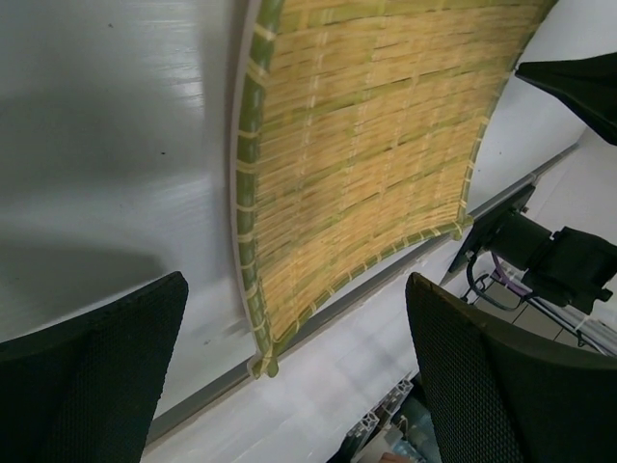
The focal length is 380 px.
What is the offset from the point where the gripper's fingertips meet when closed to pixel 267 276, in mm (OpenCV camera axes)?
(-14, 4, 38)

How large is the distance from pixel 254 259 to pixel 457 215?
0.202m

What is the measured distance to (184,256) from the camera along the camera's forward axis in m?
0.150

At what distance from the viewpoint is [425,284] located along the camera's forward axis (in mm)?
127

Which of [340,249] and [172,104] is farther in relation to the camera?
[340,249]

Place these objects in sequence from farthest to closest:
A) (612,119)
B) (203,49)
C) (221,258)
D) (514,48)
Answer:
(514,48), (612,119), (221,258), (203,49)

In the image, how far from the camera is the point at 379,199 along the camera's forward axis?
0.233 m

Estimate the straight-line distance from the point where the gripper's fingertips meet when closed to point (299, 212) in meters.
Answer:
0.043

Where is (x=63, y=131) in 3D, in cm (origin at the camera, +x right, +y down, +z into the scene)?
(-6.2, -2.6, 9.5)

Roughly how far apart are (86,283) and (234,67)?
86mm

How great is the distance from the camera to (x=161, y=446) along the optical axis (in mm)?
218

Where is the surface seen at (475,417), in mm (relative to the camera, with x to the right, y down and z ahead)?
(37, 41, 84)

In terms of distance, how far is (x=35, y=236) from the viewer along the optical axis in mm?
105

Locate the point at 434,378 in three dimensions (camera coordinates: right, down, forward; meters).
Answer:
(0.037, 0.043, 0.112)

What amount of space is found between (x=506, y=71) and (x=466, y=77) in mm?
50

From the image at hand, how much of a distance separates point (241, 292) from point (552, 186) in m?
0.698

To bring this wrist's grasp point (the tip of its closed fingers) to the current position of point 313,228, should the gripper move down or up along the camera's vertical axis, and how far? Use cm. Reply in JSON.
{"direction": "up", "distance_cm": 2.0}

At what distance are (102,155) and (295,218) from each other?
0.310 ft

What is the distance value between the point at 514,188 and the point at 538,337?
0.469 metres

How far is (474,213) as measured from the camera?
0.424 meters

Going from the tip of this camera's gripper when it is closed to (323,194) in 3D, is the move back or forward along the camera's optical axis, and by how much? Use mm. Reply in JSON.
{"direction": "forward", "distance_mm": 40}

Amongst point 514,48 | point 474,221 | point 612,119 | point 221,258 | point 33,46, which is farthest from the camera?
point 474,221

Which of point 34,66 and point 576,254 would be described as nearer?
point 34,66

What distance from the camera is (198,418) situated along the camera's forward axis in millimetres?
230

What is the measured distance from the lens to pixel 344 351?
37.3 cm

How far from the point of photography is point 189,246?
149mm

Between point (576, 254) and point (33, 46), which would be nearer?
point (33, 46)
